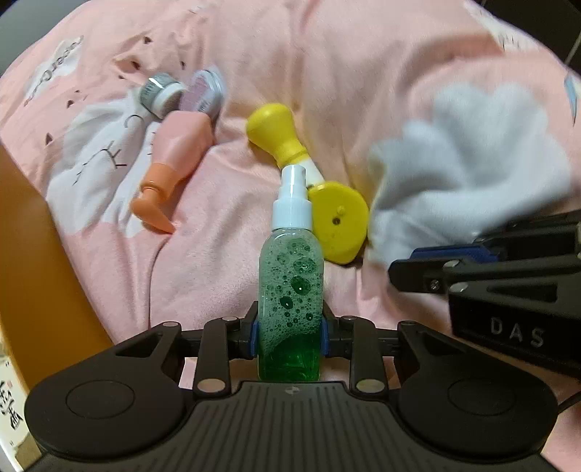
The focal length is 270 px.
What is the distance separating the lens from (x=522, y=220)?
0.106m

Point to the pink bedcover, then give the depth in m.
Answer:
[327,55], 0.152 m

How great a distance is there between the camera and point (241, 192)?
177 millimetres

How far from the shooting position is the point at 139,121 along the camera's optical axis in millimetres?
208

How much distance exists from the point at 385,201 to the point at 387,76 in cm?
7.5

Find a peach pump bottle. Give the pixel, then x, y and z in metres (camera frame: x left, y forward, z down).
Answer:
(178, 152), at (0.085, 0.186, -0.069)

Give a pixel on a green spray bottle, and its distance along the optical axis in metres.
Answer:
[291,283], 0.118 metres

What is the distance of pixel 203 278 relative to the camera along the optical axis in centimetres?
16.6

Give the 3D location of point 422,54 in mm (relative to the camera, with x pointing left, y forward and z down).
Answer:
(-78, 118, -112)

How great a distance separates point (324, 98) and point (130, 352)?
18.1 centimetres

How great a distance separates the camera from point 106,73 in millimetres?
214

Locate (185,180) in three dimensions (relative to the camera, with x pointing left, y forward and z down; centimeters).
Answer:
(8.2, 19.7, -4.9)

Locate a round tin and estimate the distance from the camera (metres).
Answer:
[204,93], 0.200 metres

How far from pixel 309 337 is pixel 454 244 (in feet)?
0.303

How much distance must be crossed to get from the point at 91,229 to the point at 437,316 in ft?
0.785

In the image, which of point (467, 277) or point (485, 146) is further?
point (485, 146)

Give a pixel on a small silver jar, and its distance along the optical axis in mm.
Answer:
(159, 93), 206 mm

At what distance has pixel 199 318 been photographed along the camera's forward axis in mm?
157

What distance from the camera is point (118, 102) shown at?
0.203 m

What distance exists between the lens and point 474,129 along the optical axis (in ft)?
0.367

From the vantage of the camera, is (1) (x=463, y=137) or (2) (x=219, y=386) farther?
(1) (x=463, y=137)

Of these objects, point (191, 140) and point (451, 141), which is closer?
point (451, 141)

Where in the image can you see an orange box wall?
[36, 254]
